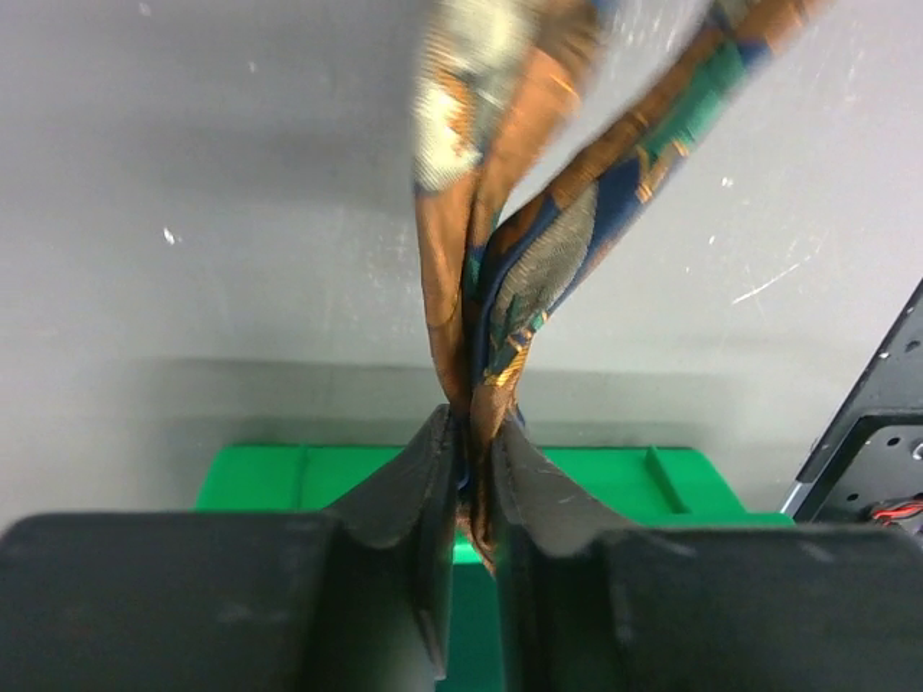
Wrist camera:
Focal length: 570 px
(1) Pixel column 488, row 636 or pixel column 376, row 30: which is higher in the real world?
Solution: Pixel column 488, row 636.
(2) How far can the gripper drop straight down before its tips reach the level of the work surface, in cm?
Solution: Approx. 7 centimeters.
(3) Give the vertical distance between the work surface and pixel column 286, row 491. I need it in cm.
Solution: Approx. 3 centimeters.
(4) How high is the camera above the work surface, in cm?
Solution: Approx. 18 centimeters.
